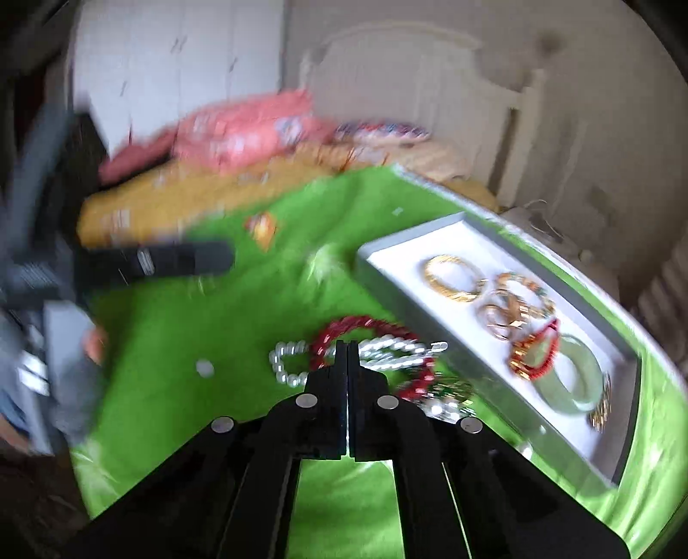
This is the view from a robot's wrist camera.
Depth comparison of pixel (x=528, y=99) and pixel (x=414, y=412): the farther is pixel (x=528, y=99).
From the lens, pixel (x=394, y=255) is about 24.9 cm away.
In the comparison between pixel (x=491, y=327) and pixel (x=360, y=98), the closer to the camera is pixel (x=491, y=327).
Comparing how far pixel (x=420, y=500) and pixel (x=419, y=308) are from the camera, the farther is pixel (x=419, y=308).
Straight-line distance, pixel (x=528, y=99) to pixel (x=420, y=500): 106.7 cm.
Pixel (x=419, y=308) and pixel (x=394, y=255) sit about 8.4 cm from each other.
